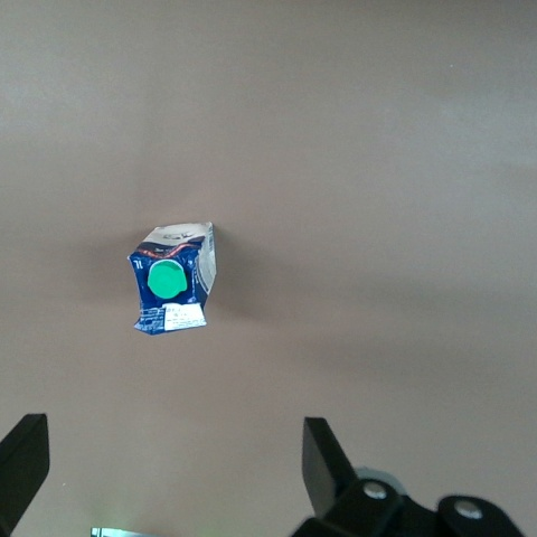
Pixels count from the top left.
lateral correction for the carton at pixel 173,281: left
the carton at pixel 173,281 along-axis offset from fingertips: 0.22m
